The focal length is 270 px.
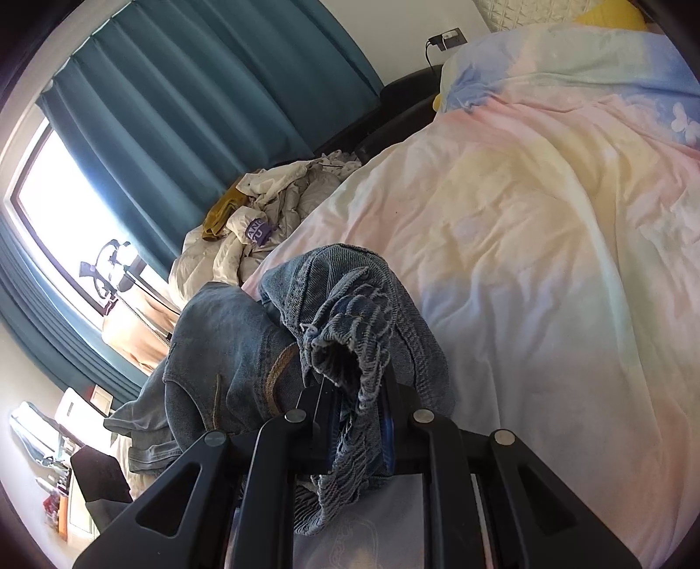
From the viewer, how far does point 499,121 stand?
0.394m

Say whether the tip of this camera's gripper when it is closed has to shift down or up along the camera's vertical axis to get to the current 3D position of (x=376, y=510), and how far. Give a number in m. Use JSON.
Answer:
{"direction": "down", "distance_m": 0.126}

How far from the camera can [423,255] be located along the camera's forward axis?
0.317 metres

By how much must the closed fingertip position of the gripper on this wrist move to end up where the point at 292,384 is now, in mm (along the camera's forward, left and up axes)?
(33, 42, -22)

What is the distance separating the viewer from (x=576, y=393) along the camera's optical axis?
13.6 centimetres

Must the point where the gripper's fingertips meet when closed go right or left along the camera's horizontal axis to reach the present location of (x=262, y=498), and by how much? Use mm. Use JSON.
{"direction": "left", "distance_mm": 23}

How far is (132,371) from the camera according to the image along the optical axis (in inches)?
47.93

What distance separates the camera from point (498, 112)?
0.409m

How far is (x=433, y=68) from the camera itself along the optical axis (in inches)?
34.77

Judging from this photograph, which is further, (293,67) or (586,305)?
(293,67)

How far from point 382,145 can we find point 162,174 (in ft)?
3.669

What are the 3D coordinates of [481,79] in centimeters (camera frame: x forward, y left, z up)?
(47.9, -33.1, 56.7)

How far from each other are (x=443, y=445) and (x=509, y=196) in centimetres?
32.7

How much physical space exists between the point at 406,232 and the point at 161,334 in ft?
4.528

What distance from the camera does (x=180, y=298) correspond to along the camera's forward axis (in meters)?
0.944

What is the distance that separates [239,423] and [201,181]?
140.8 centimetres

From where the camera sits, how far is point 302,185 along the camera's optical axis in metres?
0.954

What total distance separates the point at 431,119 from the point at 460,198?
697mm

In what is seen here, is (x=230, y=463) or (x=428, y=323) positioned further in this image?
(x=428, y=323)

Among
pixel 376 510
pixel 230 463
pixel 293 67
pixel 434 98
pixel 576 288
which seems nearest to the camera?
pixel 230 463

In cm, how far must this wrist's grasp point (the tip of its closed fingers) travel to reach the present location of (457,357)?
12.6

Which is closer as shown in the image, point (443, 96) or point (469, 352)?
point (469, 352)

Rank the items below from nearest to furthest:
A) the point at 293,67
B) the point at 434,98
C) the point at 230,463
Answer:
the point at 230,463 < the point at 434,98 < the point at 293,67

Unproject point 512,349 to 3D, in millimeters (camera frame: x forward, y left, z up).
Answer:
(194, -131, -47)

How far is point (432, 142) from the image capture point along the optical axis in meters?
0.443

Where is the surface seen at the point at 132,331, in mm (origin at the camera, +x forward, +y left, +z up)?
(1009, 1151, -190)

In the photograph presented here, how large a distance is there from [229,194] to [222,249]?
0.251 metres
